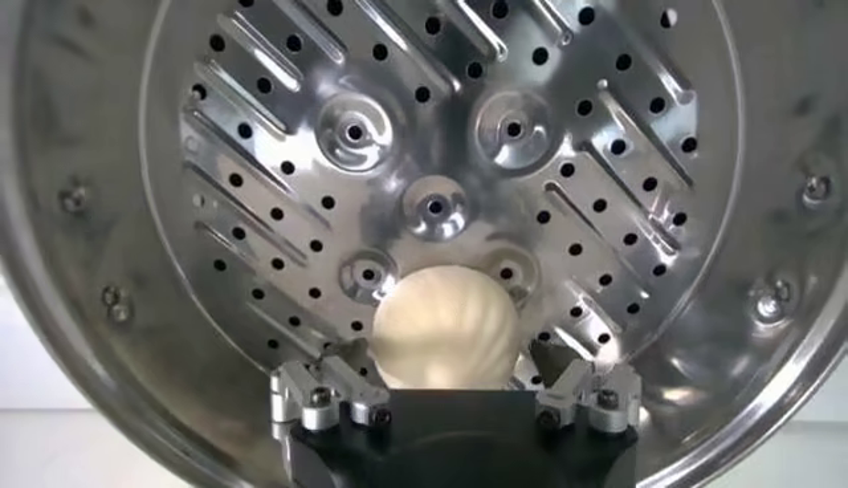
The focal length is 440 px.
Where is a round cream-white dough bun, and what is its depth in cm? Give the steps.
Location: (444, 328)
Edges: (372, 327), (518, 327)
Apparent size = 518 - 372 = 146 px
True size: about 8.1 cm
Distance = focal length * true size / apparent size = 440 * 8.1 / 146 = 24.4 cm
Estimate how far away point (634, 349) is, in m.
0.240
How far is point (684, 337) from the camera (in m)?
0.215
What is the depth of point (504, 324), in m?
0.212
